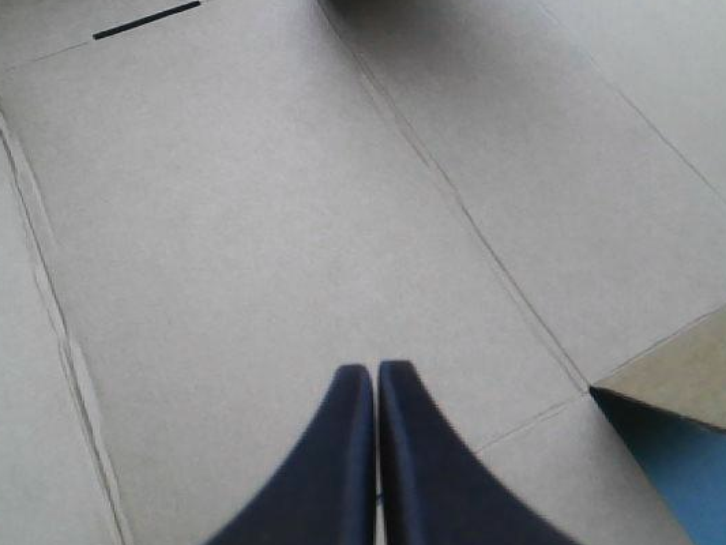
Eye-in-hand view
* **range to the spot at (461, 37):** 36 cm
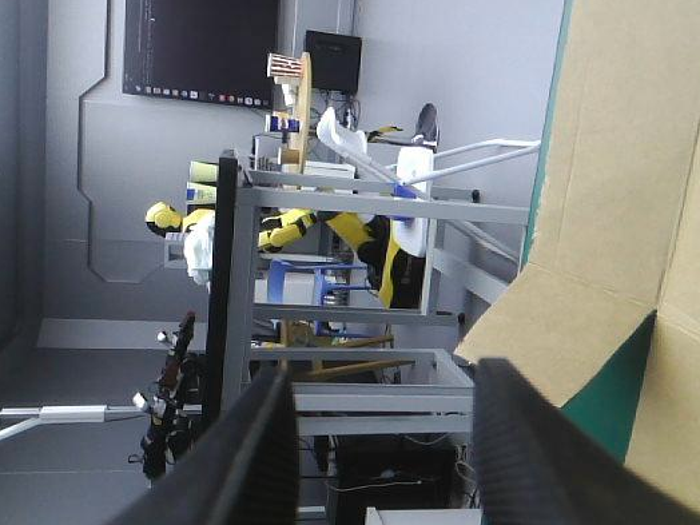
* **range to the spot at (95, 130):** 536 cm
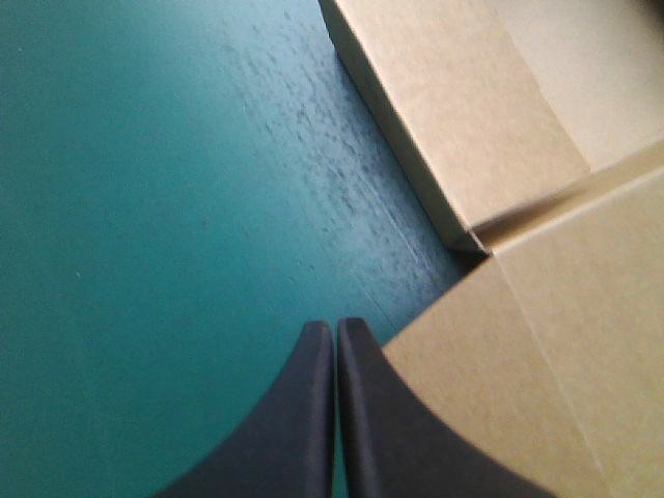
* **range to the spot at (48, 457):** 37 cm
